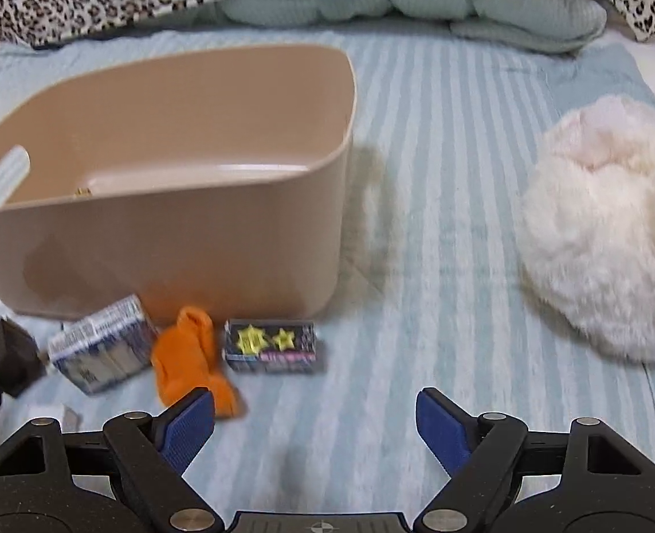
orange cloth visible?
yep
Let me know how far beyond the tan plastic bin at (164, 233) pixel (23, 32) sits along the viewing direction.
44.8 cm
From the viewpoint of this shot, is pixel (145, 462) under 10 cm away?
yep
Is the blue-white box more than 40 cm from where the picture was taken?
nope
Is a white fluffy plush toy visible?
yep
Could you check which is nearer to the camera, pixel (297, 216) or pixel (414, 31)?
pixel (297, 216)
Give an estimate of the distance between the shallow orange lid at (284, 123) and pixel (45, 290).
not in view
